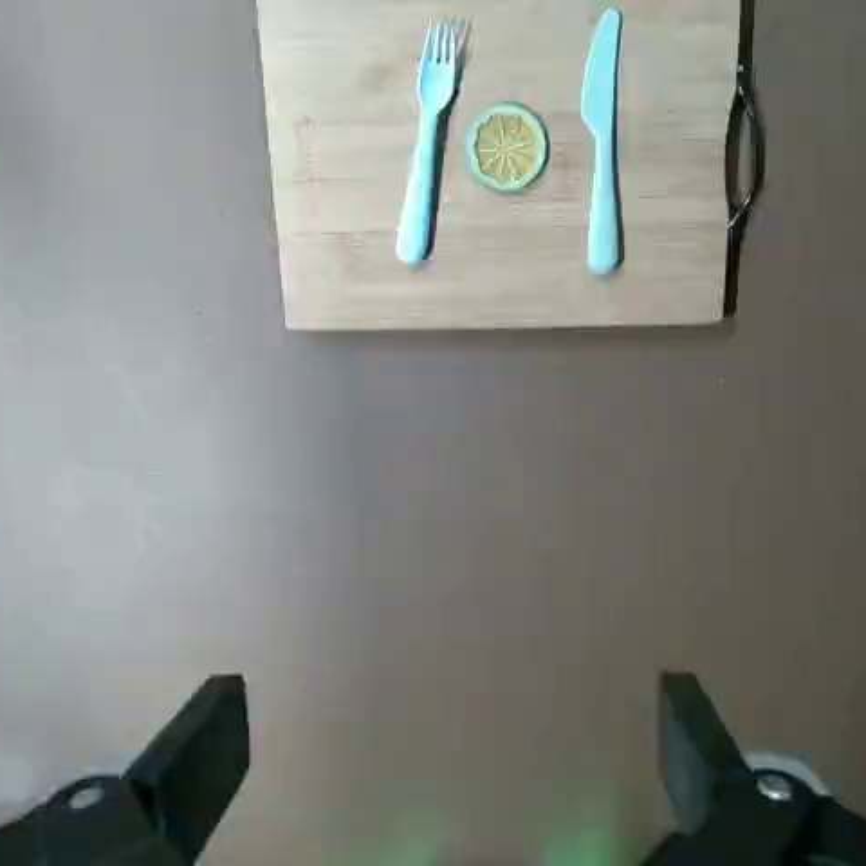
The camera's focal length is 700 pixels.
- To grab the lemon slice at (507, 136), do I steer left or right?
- Right.
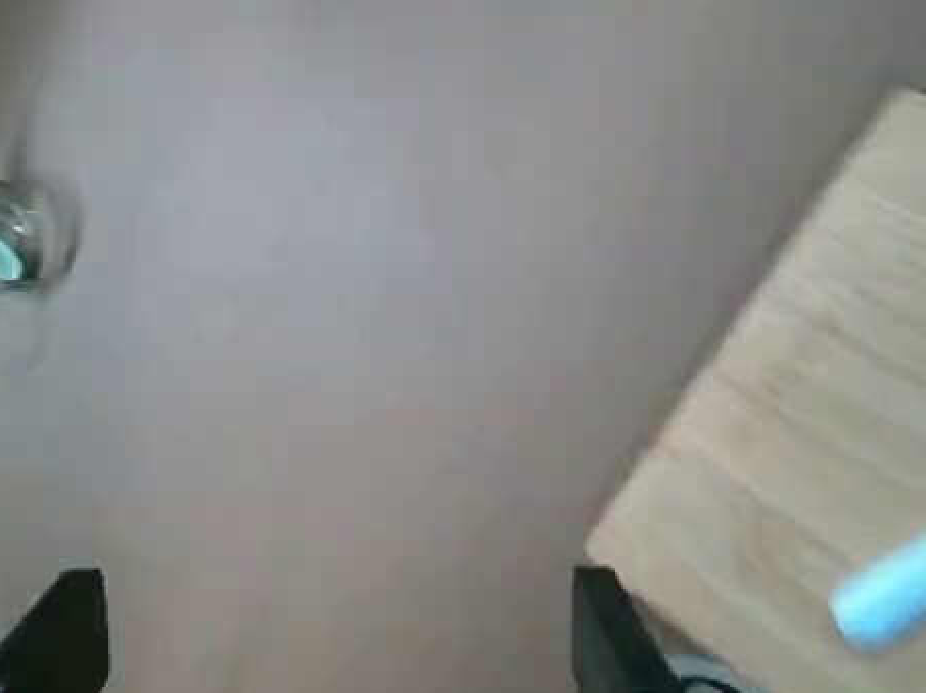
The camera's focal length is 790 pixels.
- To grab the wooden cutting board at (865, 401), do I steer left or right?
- Right.
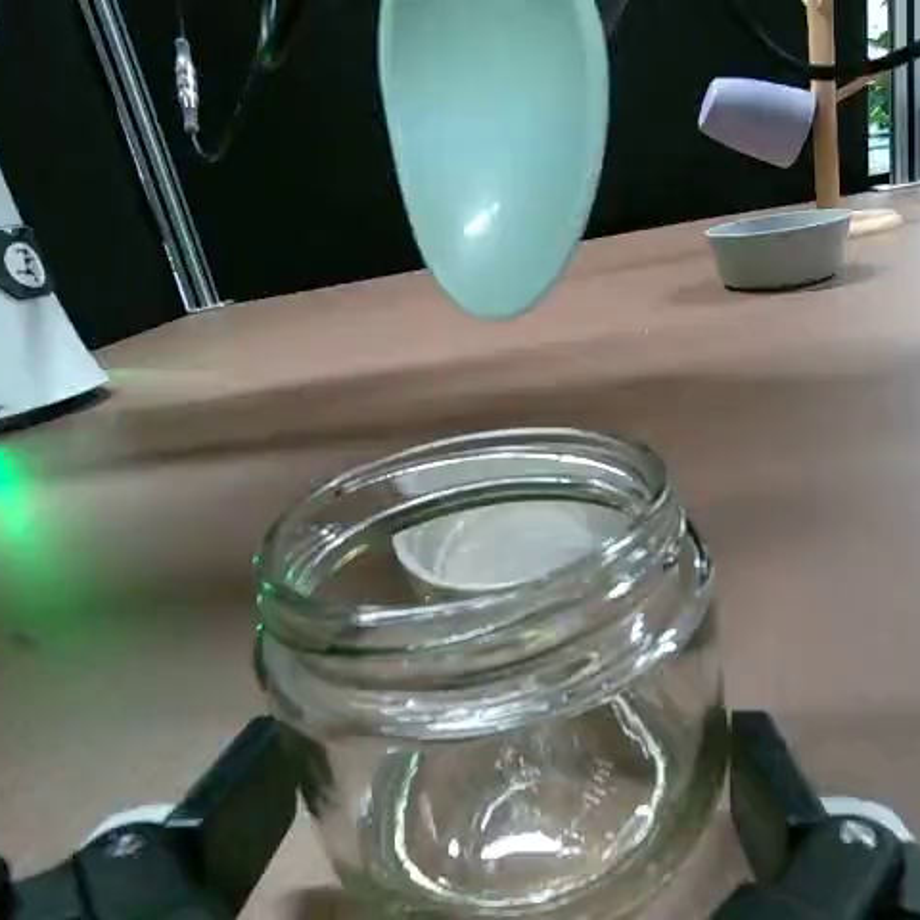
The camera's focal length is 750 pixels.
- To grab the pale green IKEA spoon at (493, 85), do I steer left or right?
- Left.
